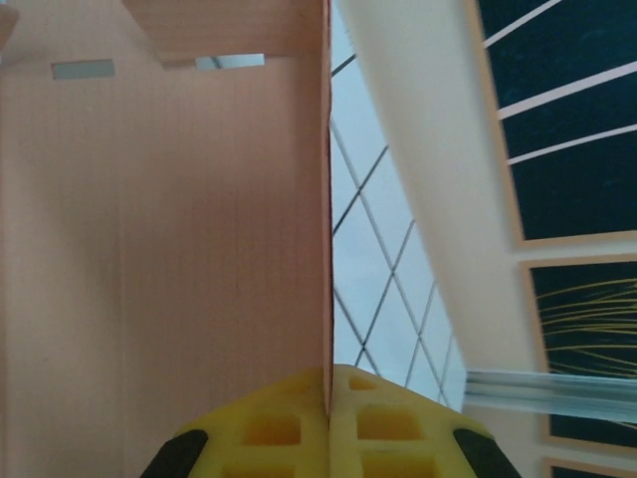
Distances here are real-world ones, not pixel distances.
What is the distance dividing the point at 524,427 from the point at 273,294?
609 mm

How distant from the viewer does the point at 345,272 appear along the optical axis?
0.332 m

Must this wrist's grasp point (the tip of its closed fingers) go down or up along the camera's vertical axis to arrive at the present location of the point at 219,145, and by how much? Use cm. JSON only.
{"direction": "up", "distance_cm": 6.9}

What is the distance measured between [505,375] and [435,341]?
0.681ft

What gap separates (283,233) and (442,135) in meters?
0.358

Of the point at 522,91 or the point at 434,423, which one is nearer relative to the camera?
the point at 434,423

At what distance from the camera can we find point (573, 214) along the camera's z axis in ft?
1.435

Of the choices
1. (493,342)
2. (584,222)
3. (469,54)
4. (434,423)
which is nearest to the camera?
(434,423)

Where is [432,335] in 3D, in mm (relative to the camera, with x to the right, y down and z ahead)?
(145, 117, 498)

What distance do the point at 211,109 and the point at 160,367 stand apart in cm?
9.2

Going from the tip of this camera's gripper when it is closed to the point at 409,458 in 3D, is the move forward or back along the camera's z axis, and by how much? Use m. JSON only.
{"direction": "back", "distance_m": 0.035}

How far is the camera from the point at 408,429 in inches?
2.70

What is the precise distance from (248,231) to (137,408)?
0.074 meters

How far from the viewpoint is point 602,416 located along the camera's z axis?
0.549m

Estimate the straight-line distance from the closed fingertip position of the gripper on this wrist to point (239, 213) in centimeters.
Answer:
7.0

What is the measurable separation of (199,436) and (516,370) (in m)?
0.669

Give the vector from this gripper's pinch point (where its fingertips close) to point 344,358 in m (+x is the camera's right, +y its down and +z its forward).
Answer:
(0.020, 0.058, 0.225)

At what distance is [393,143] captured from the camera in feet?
1.460

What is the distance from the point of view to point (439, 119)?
43.0 cm

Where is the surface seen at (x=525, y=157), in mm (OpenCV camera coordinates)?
(223, -92, 421)

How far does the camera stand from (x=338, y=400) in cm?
7.3

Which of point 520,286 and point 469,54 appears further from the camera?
point 520,286

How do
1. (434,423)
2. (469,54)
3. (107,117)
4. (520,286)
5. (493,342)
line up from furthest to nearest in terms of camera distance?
1. (493,342)
2. (520,286)
3. (469,54)
4. (107,117)
5. (434,423)

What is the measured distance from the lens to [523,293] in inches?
20.65

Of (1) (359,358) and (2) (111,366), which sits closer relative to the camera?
(2) (111,366)

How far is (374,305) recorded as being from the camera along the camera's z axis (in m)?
0.371

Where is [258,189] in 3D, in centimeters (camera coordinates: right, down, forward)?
(-2.1, -1.9, 13.8)
